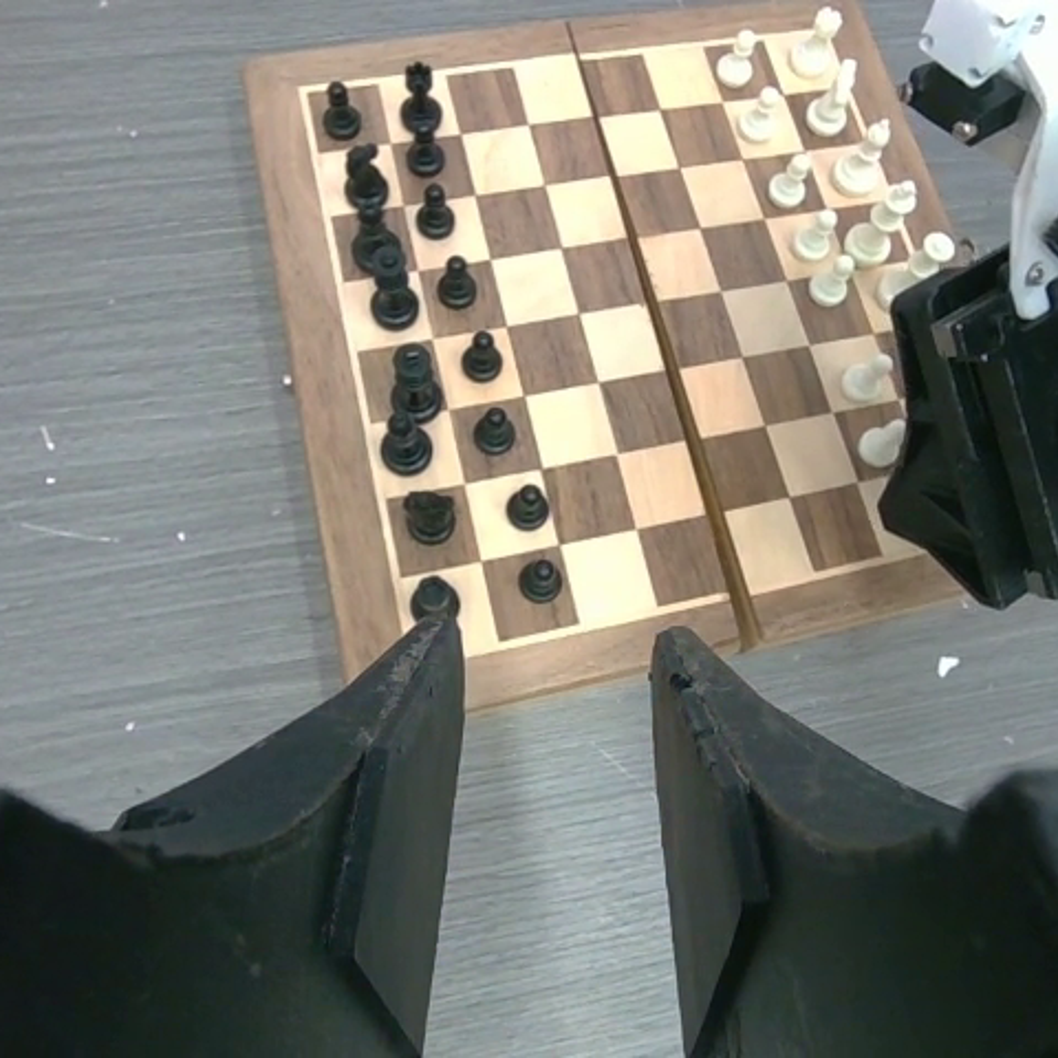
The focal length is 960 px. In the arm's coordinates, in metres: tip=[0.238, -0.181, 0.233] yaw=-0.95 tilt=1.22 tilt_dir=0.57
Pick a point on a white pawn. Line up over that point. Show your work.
White pawn: at (735, 65)
Going straight down, the gripper lands at: (480, 779)
Error right in the image ~ 0.103 m
Error up in the image ~ 0.307 m
Image right, in the arm's axes = (cos(yaw), sin(yaw)) = (cos(-0.95), sin(-0.95)) = (0.582, -0.813)
Image up, in the arm's axes = (-sin(yaw), cos(yaw)) = (0.813, 0.582)
Move = error right * image right + error up * image up = 0.103 * (0.582, -0.813) + 0.307 * (0.813, 0.582) = (0.310, 0.095) m
New position = tip + move = (0.238, -0.181) + (0.310, 0.095) = (0.548, -0.086) m
Distance to move = sqrt(0.310**2 + 0.095**2) = 0.324 m
Lined up before moving (within 0.02 m)? 0.324 >= 0.02, so no
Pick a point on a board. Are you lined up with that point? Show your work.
Board: at (538, 232)
Going straight down, the gripper lands at: (480, 779)
Error right in the image ~ 0.017 m
Error up in the image ~ 0.214 m
Image right, in the arm's axes = (cos(yaw), sin(yaw)) = (cos(-0.95), sin(-0.95)) = (0.582, -0.813)
Image up, in the arm's axes = (-sin(yaw), cos(yaw)) = (0.813, 0.582)
Move = error right * image right + error up * image up = 0.017 * (0.582, -0.813) + 0.214 * (0.813, 0.582) = (0.184, 0.111) m
New position = tip + move = (0.238, -0.181) + (0.184, 0.111) = (0.422, -0.070) m
Distance to move = sqrt(0.184**2 + 0.111**2) = 0.215 m
Lined up (within 0.02 m)? 0.215 >= 0.02, so no
